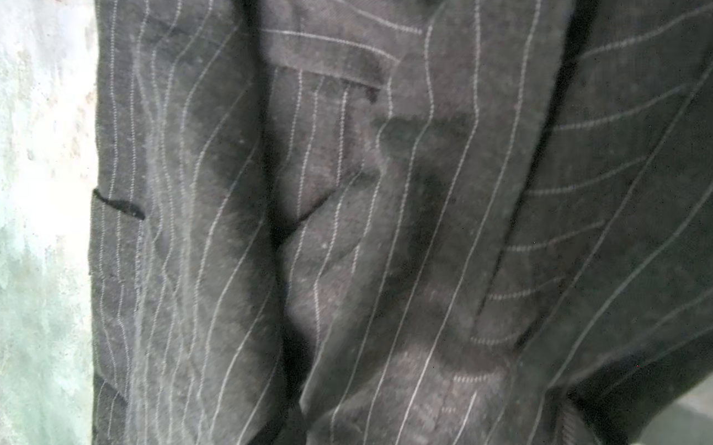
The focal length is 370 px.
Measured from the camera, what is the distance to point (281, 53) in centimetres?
12.0

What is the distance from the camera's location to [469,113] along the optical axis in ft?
0.267

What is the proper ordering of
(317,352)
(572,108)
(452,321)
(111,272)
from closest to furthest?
1. (572,108)
2. (452,321)
3. (317,352)
4. (111,272)

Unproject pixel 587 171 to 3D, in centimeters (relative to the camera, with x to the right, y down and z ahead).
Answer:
(4.9, -1.0, 7.0)

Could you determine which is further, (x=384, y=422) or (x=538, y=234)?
(x=384, y=422)

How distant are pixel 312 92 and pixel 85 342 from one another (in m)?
0.253

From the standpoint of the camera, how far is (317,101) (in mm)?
116

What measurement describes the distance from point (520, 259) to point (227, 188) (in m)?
0.089

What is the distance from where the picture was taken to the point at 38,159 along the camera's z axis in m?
0.292

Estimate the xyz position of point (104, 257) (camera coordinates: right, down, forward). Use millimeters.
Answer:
(-132, 17, 232)

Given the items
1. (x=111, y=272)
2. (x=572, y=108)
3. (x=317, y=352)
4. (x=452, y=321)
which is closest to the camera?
(x=572, y=108)

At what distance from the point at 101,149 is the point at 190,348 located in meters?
0.129

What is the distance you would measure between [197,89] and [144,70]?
0.108ft

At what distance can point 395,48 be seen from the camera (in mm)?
96

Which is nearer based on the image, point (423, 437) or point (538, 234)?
point (538, 234)

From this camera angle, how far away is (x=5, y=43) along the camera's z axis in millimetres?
299

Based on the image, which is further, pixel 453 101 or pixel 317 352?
pixel 317 352

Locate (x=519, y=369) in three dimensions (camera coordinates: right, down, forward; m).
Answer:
(0.039, 0.033, 0.085)

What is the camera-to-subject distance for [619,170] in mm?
69

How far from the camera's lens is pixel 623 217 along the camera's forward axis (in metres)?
0.072

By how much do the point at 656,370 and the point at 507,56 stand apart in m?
0.072

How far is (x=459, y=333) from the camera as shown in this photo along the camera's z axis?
0.092 metres

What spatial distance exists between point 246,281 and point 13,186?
29.0 cm
